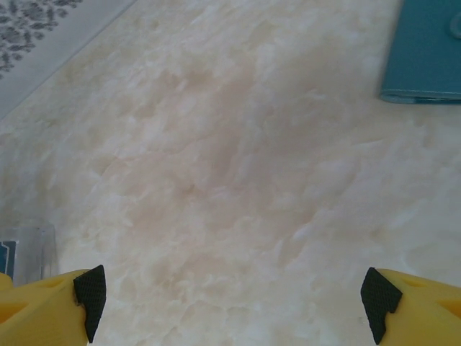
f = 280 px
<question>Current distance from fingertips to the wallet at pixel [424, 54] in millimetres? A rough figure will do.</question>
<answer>213</answer>
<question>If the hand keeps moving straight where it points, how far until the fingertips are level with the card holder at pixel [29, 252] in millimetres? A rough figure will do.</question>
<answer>219</answer>
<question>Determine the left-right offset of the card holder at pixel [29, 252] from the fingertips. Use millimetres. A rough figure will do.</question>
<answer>263 to the left</answer>
